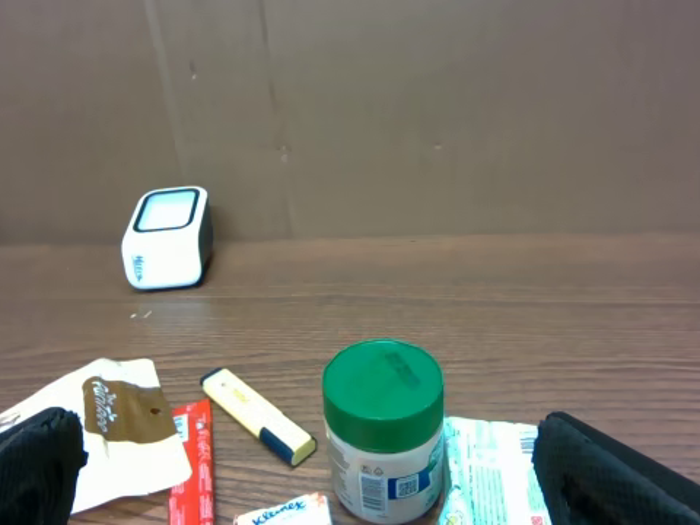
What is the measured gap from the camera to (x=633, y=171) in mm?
565

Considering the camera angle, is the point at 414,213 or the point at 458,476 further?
the point at 414,213

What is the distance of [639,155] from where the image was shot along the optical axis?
0.557m

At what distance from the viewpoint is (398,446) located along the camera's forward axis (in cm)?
23.3

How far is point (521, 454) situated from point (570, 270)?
28.2 centimetres

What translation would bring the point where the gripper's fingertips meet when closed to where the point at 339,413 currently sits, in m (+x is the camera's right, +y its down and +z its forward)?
(0.002, 0.042, 0.145)

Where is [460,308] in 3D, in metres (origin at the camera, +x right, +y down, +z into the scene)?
(0.105, 0.044, 0.466)

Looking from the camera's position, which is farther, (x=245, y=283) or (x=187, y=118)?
(x=187, y=118)

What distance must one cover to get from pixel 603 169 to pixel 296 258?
1.225 feet

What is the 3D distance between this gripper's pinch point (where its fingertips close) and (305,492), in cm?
22.4

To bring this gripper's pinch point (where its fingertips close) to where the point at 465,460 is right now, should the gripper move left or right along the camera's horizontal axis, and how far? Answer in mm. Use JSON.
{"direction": "right", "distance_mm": 77}

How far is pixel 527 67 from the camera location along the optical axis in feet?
1.739

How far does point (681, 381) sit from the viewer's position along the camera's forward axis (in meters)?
0.360

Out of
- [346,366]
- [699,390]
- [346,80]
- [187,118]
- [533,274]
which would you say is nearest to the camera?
[346,366]

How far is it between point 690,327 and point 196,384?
417 mm

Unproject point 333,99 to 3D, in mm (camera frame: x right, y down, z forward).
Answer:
(-21, -195, 567)

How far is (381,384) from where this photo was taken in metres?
0.250

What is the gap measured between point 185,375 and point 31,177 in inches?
19.08

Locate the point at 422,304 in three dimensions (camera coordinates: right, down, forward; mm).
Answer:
(71, 41, 478)

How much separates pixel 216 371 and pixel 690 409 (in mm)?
340

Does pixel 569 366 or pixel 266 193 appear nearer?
pixel 569 366

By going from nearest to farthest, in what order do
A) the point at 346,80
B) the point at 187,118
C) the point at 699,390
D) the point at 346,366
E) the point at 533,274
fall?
the point at 346,366, the point at 699,390, the point at 533,274, the point at 346,80, the point at 187,118

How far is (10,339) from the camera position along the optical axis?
0.464 m

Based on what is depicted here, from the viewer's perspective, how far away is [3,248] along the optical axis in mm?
700

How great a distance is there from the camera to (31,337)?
465 millimetres

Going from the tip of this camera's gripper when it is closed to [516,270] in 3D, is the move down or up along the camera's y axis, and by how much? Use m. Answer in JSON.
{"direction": "up", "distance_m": 0.026}

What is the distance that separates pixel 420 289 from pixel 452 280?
40mm
